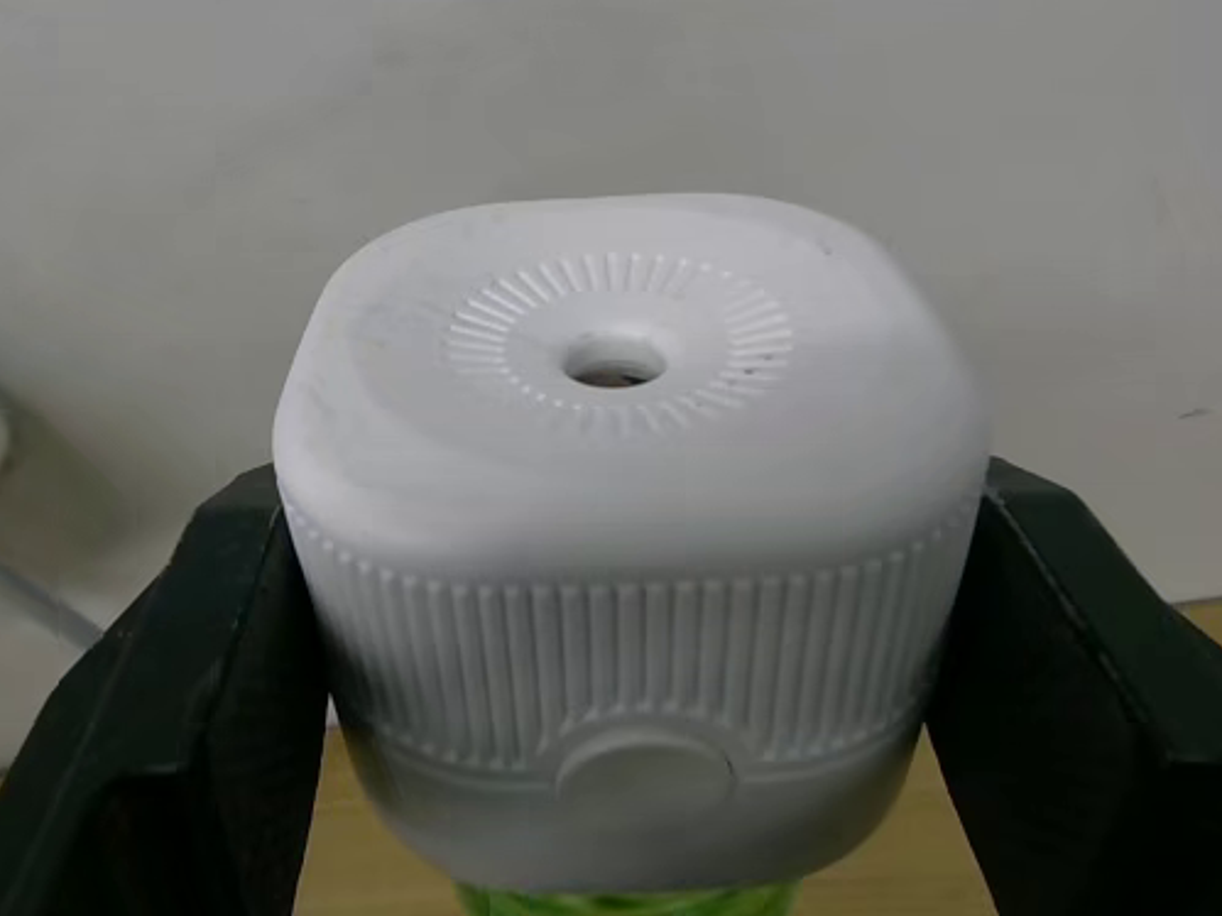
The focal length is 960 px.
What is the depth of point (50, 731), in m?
0.06
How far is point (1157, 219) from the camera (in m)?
0.20
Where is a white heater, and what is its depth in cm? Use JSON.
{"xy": [628, 515], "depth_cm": 6.2}
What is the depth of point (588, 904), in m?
0.08
